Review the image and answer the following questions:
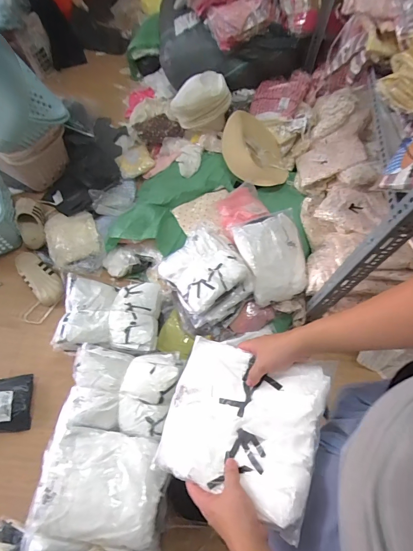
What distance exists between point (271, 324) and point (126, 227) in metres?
0.681

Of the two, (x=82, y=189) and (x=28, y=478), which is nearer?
(x=28, y=478)

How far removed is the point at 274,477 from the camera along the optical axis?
0.455 meters

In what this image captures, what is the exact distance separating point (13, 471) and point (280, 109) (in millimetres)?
1782

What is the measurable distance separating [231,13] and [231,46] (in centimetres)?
11.5

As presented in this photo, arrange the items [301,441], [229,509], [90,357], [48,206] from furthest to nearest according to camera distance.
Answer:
[48,206], [90,357], [301,441], [229,509]

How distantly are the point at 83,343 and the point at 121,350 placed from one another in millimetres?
130

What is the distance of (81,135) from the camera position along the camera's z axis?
1.638 m

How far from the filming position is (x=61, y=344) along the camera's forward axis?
3.663ft

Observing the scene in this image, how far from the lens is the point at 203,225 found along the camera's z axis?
1308 millimetres

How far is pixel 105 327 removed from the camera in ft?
3.784

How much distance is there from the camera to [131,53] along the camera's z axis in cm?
170.5

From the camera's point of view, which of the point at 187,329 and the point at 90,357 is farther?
the point at 187,329

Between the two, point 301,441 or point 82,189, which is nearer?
point 301,441

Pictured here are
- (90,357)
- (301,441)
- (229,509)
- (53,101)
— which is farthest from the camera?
(53,101)

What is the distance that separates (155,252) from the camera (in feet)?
4.497

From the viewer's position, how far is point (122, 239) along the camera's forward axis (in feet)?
4.447

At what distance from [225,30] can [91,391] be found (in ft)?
4.992

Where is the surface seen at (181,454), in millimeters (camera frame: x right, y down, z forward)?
(-40, 285, 528)

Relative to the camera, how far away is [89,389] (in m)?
0.982

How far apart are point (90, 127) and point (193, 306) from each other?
1.103m

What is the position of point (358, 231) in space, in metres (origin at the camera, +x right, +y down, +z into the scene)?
(0.541, -0.155, 1.175)

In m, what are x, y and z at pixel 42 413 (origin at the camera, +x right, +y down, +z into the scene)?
(-0.594, 0.498, 1.196)
